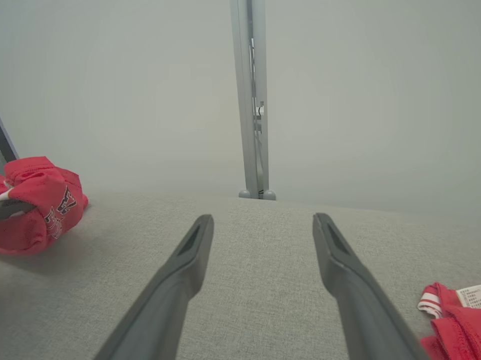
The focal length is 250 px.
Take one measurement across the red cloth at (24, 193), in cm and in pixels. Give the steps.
True span ≈ 10.3 cm
Edge pixels: (21, 254), (26, 158)
Span in pixels = √((26 − 21)² + (254 − 158)²) = 96 px
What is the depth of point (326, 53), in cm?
55.1
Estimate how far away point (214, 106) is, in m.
0.676
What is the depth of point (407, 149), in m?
0.601
